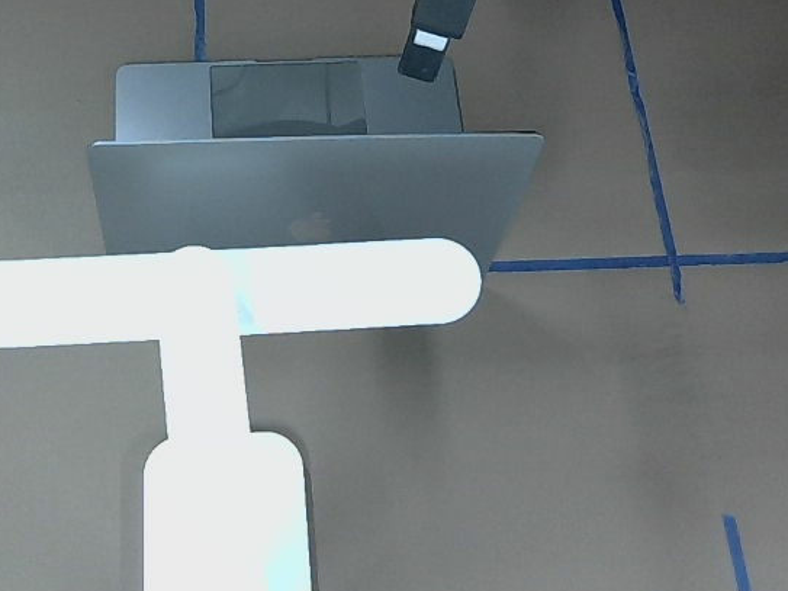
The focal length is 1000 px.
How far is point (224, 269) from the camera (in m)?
0.477
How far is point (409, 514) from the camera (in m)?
0.767
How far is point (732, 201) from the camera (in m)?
0.885
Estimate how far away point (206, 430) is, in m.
0.445
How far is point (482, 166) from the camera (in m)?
0.684
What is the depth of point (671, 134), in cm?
91.3
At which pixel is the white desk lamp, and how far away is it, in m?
(227, 574), 0.424 m
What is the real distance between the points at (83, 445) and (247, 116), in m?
0.307
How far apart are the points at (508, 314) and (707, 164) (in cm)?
23.7
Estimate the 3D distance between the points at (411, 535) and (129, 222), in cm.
31.9
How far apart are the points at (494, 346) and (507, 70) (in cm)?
26.0
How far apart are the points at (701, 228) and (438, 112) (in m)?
0.249
